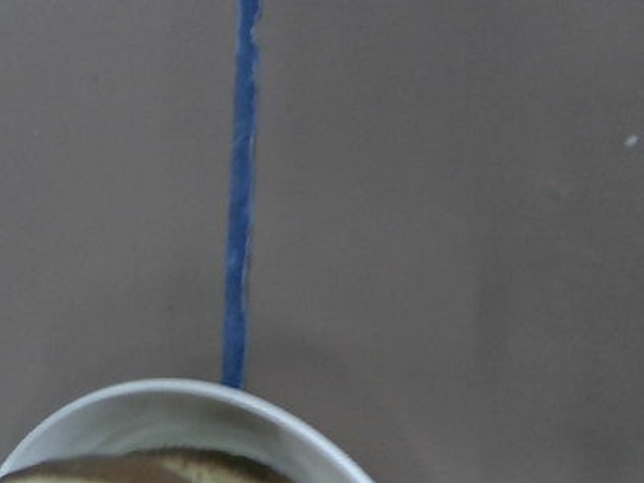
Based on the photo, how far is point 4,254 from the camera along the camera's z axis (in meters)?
0.318

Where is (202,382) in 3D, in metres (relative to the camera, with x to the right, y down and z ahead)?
(-0.044, 0.052, 0.275)

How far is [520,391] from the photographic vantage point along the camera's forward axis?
0.756 ft

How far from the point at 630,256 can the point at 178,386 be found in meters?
0.148

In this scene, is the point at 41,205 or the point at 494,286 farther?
the point at 41,205

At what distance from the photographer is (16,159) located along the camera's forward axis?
0.318 m

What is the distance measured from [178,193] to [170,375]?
0.070m

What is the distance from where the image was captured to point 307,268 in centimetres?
26.1

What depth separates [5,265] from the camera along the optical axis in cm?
31.7

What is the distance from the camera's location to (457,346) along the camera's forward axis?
239 mm

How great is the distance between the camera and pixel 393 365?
24.7 centimetres

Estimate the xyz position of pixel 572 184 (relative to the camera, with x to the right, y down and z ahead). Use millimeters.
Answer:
(75, -17, 228)

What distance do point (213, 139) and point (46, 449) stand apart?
5.13 inches

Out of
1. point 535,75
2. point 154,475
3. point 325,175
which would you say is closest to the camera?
point 154,475

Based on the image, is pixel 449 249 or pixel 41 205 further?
pixel 41 205

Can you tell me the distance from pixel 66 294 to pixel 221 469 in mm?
112

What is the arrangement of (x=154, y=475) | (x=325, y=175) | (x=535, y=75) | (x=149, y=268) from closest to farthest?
(x=154, y=475) < (x=535, y=75) < (x=325, y=175) < (x=149, y=268)

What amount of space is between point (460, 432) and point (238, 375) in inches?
3.20

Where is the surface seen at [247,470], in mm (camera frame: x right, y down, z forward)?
(-24, 73, 237)

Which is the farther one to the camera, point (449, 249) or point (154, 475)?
point (449, 249)

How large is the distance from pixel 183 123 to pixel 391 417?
0.134 m

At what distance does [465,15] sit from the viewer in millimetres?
244

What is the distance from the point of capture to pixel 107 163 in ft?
0.977
